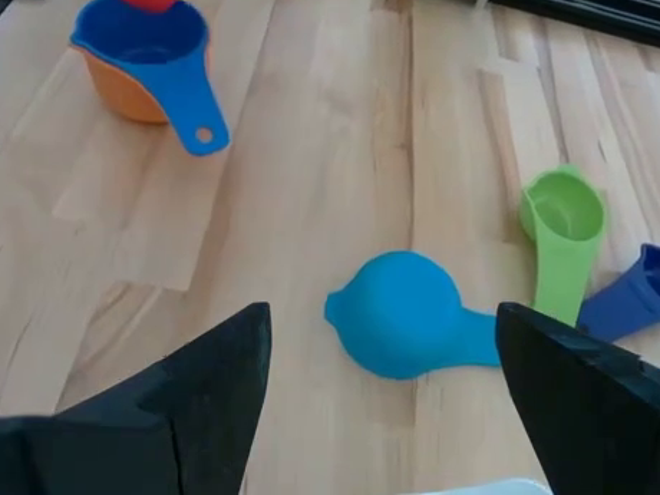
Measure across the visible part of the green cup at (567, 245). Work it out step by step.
True size ≈ 10.8 cm
Edge pixels: (555, 169), (578, 311)
Apparent size = √((578 - 555)² + (311 - 169)²) = 144 px
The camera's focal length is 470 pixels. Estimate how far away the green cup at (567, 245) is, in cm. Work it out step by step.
Depth = focal length × true size / apparent size = 470 × 10.8 / 144 = 35.2 cm
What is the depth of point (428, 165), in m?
0.374
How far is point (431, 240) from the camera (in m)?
0.335
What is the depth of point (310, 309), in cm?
28.7
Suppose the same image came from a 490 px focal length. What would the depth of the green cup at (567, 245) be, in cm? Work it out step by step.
Depth = focal length × true size / apparent size = 490 × 10.8 / 144 = 36.8 cm
